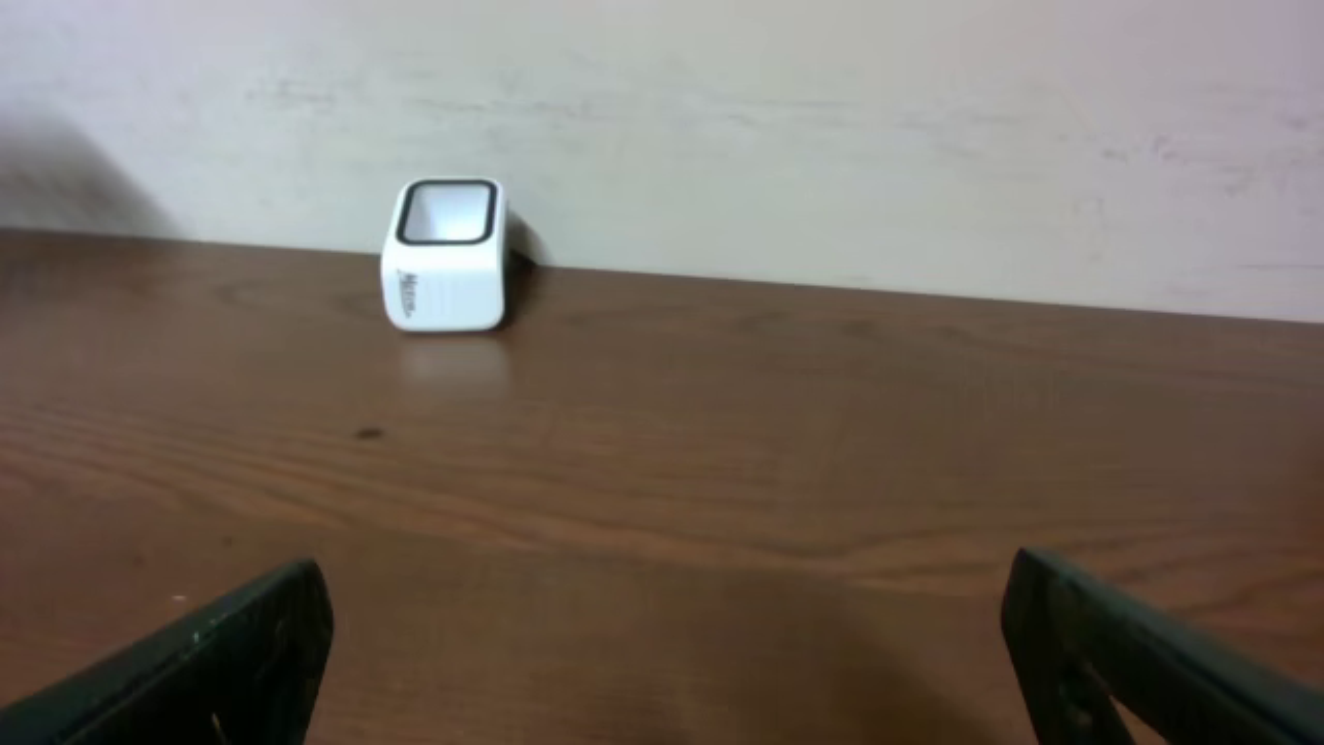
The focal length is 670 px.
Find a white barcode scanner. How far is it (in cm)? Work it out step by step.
Position in the image: (443, 251)
Edges: (383, 254), (505, 254)
Span in the image = 505 - 383 = 122 px
True span ~ 8.6 cm
Depth = focal length * true span / span in the image = 670 * 8.6 / 122 = 47.2 cm
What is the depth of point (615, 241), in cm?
60.3
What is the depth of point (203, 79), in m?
0.577
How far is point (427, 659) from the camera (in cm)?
27.0
